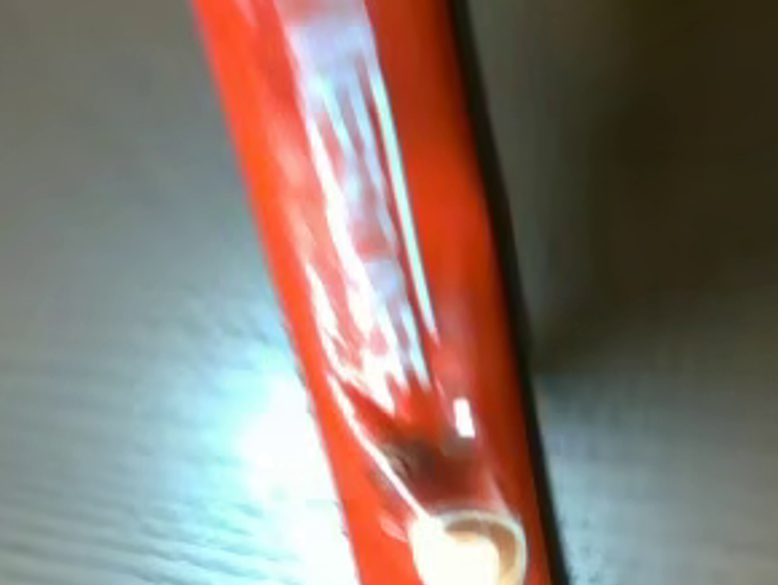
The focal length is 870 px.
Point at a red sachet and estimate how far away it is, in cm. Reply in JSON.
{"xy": [323, 12], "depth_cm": 10.1}
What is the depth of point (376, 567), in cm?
12.9
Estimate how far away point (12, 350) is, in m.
0.14
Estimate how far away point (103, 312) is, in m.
0.13
